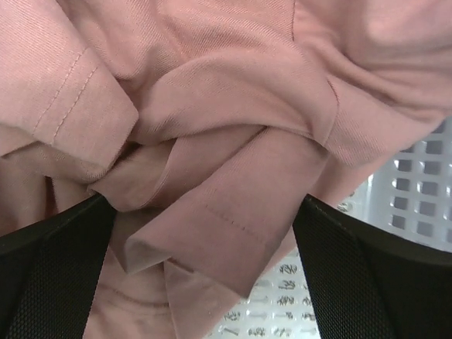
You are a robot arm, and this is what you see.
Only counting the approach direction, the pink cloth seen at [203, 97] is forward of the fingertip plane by 9 millimetres.
